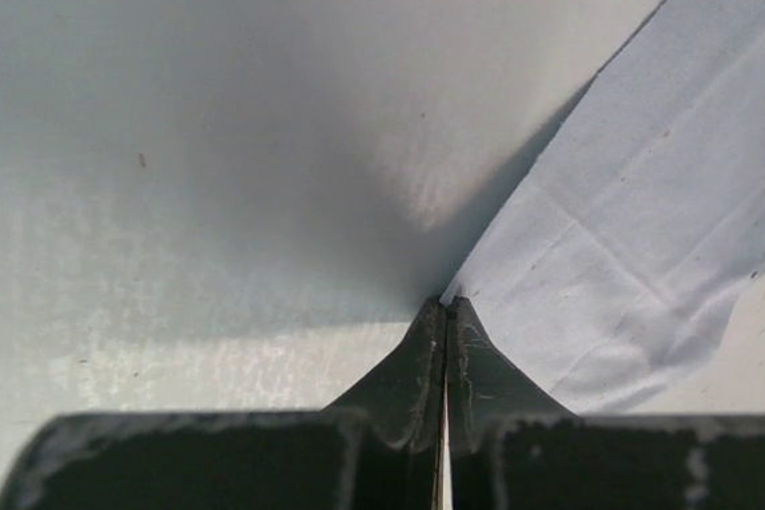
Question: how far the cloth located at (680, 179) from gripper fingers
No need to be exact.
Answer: 79 mm.

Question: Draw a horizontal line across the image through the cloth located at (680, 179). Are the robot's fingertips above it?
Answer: No.

